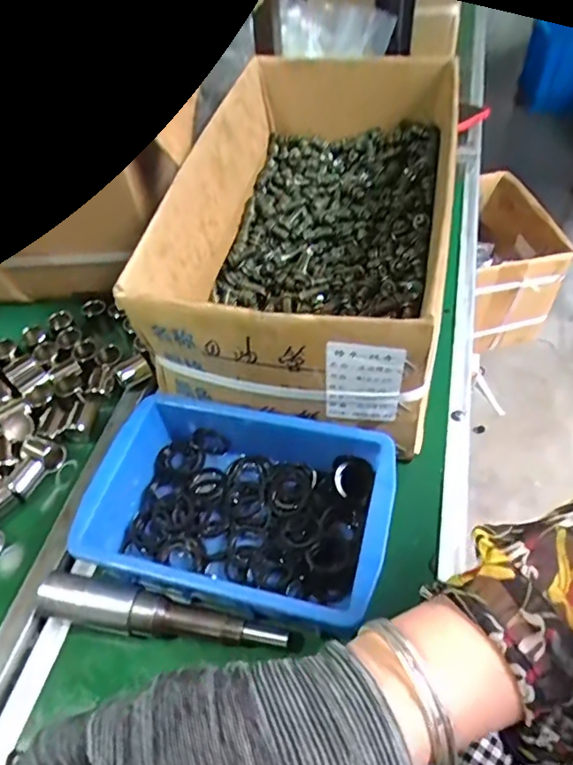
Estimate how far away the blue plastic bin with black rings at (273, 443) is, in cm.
40.3
